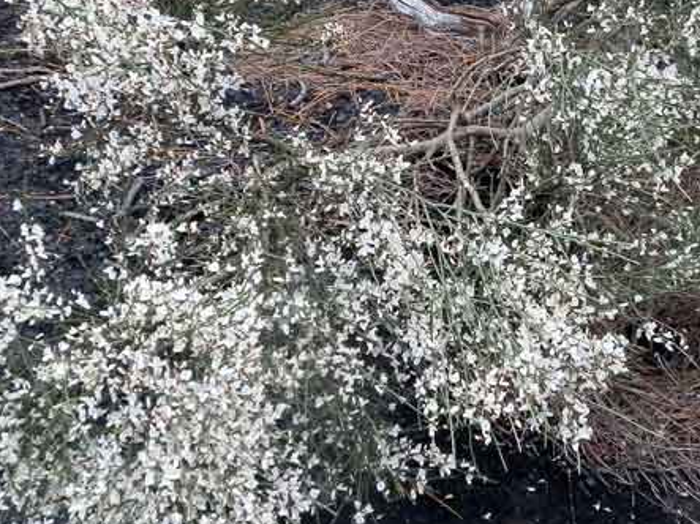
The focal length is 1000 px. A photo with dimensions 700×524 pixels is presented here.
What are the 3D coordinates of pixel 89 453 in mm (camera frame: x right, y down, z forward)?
(-505, 372, 2037)

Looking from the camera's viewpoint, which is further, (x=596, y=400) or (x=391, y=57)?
(x=391, y=57)

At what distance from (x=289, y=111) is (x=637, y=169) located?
1.26m

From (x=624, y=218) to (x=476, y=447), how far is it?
2.67ft

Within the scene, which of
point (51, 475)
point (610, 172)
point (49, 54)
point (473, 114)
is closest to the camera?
point (51, 475)

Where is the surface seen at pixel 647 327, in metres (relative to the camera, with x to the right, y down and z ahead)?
(0.69, 0.15, 2.28)

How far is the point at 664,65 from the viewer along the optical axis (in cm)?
283

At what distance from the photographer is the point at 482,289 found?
7.93 ft

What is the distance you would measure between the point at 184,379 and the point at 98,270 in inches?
35.4

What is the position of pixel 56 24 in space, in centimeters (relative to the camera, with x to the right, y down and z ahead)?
(-70, -57, 243)

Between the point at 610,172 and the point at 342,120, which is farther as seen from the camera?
the point at 342,120

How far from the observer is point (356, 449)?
88.7 inches

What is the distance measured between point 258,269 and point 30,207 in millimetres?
1027

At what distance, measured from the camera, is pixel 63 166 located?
316cm

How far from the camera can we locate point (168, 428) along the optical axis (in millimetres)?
2034

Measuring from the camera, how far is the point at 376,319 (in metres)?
2.41

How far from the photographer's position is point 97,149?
9.72 ft

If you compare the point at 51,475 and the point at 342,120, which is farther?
the point at 342,120

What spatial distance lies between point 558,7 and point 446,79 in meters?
0.49

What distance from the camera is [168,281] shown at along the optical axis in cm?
229

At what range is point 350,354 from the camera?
2.23m

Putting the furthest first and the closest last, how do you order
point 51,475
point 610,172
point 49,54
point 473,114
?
point 49,54 → point 473,114 → point 610,172 → point 51,475

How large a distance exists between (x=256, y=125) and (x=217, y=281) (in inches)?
38.0
